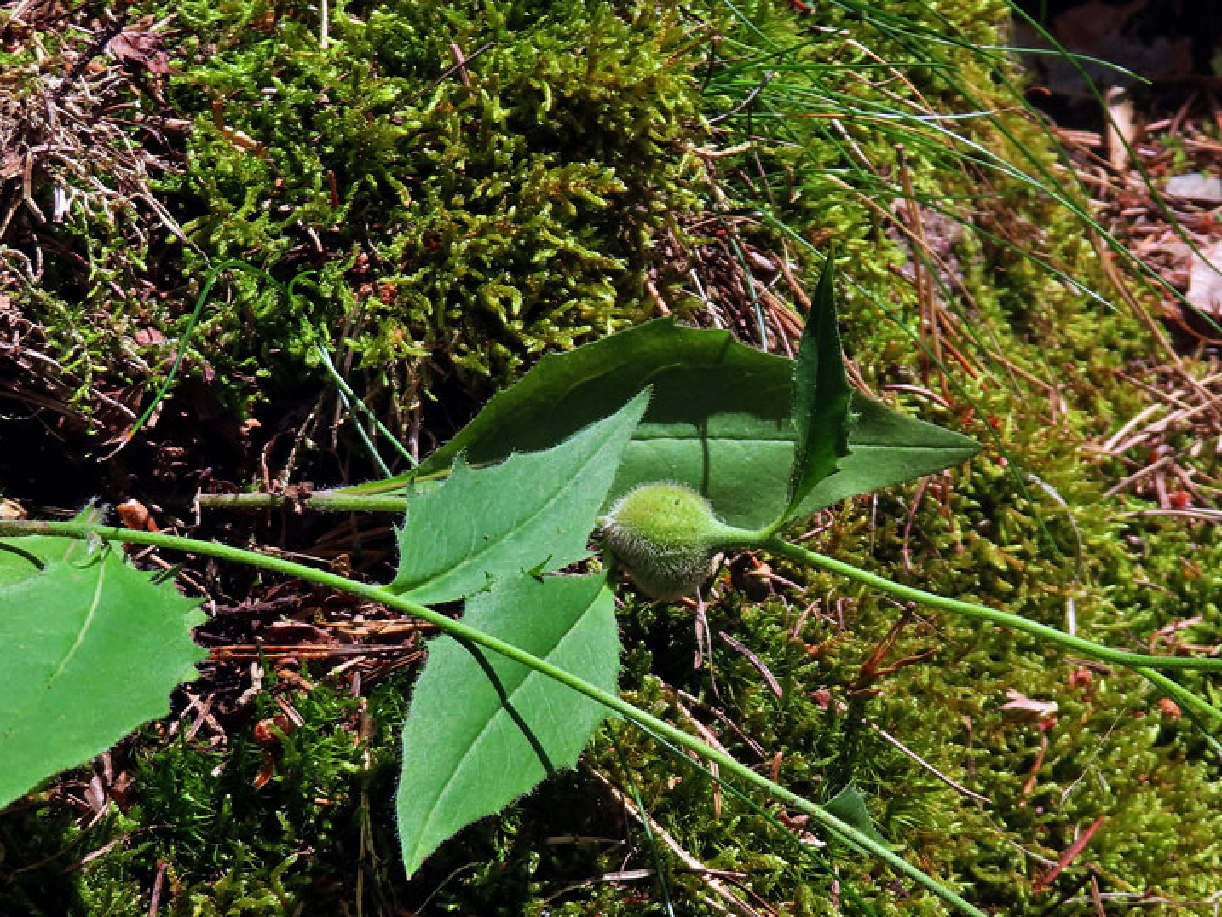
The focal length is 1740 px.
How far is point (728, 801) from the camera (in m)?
0.207
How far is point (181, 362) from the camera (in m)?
0.195
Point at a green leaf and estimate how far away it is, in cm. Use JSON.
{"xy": [697, 421], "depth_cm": 19.4}
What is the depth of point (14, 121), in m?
0.192
